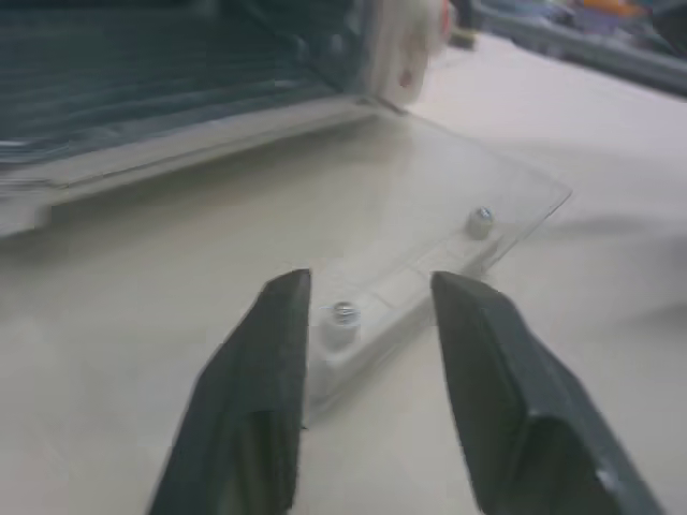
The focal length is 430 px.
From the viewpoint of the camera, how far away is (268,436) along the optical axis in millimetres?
60

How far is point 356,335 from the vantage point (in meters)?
0.156

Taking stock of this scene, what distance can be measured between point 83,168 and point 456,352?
176 millimetres

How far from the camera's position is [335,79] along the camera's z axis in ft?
1.036

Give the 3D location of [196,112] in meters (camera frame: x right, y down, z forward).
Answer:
(-0.082, -0.083, 0.236)

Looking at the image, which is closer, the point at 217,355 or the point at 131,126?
the point at 217,355

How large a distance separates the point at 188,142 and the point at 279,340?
6.69 inches

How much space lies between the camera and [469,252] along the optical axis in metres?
0.215

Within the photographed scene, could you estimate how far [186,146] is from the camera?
0.685ft

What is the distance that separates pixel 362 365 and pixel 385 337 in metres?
0.015

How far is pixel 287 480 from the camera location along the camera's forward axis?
0.064m

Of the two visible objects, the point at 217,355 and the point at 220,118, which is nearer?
the point at 217,355

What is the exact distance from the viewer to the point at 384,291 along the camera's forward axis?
0.183 m

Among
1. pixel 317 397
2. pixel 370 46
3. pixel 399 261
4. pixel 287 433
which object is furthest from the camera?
pixel 370 46

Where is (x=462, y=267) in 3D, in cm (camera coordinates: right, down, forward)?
(5.7, 0.4, 20.3)

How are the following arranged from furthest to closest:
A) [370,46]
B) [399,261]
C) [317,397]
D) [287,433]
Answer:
[370,46] > [399,261] > [317,397] > [287,433]

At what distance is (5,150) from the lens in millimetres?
179

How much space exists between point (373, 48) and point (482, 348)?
10.60 inches

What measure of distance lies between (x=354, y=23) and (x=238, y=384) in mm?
290

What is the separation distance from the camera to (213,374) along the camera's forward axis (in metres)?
0.066

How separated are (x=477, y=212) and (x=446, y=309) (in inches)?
6.39

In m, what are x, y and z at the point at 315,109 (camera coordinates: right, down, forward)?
(-0.018, -0.095, 0.269)

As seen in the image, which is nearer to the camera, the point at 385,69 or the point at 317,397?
the point at 317,397
